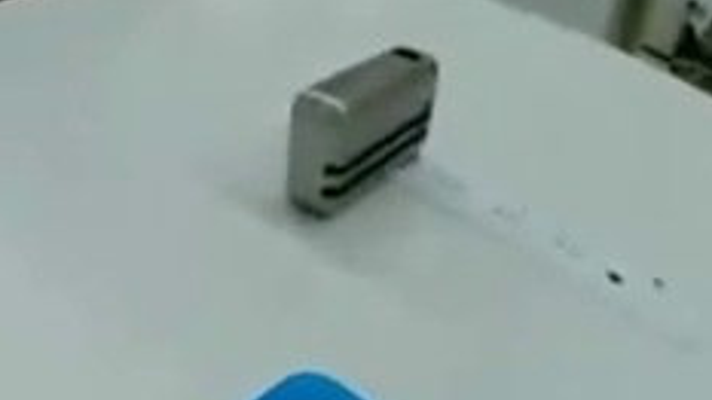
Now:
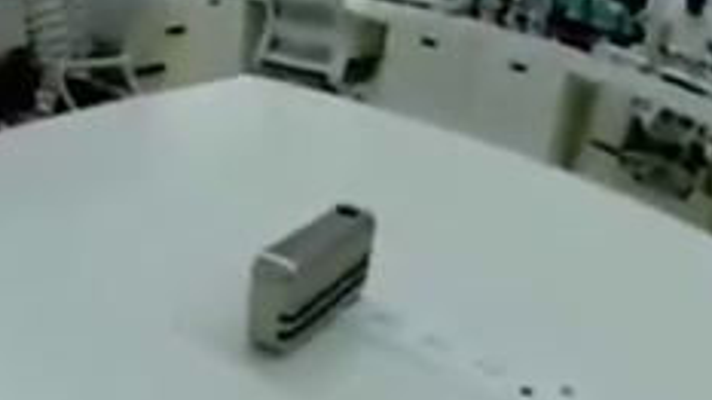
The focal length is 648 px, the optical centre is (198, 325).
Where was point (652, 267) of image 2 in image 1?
out of view
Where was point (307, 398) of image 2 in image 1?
[358, 268]
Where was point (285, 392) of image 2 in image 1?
[332, 260]
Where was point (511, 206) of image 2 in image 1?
[579, 81]
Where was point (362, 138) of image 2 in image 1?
[412, 5]
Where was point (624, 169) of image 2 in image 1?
[674, 78]
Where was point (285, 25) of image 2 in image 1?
out of view
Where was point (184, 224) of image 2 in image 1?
[215, 78]
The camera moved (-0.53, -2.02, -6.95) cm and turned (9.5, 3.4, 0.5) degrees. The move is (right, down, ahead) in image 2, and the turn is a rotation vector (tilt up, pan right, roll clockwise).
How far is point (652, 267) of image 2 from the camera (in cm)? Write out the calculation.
In image 1: out of view, so can't triangulate
Depth ≈ 57.0 cm
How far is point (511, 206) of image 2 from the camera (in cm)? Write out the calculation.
In image 1: (579, 81)
Lens distortion: too large to triangulate
Depth ≈ 66.4 cm
